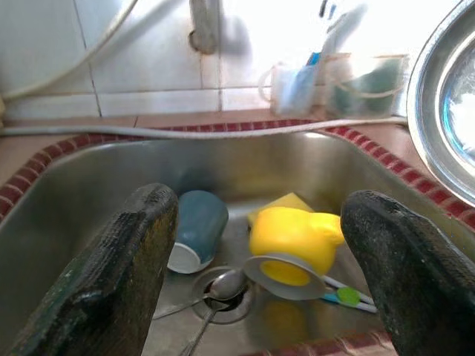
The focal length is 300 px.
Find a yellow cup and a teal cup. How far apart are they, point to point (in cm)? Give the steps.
Yellow cup: at (293, 237), depth ≈ 32.6 cm
Teal cup: at (197, 227), depth ≈ 37.5 cm
Offset across the image ≈ 11.2 cm
Depth offset = 37.5 − 32.6 = 4.9 cm
Straight-line distance = √(offset across the image² + depth offset²) = √(11.2² + 4.9²) = 12.2 cm
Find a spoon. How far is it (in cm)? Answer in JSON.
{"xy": [222, 285], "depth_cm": 37.9}
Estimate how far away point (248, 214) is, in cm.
47.1
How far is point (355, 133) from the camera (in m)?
0.414
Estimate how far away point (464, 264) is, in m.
0.061
